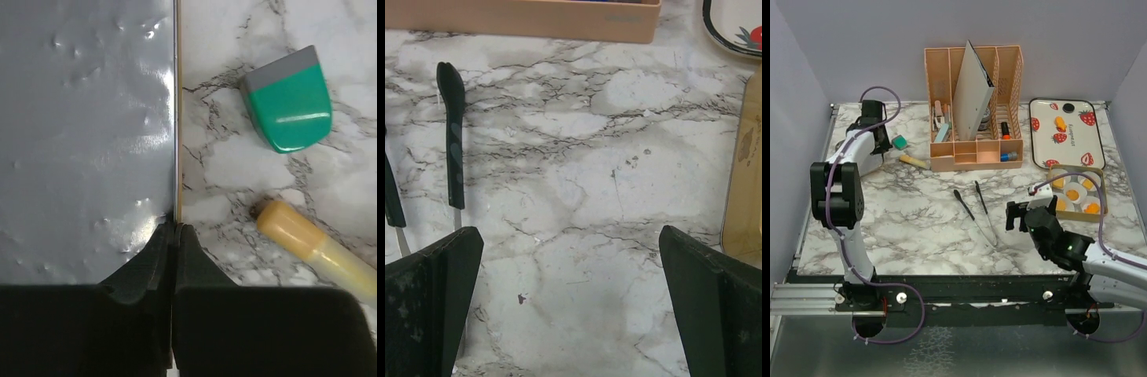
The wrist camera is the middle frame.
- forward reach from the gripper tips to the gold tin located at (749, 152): 9.0 cm
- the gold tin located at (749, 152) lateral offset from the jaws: Right by 13.2 cm
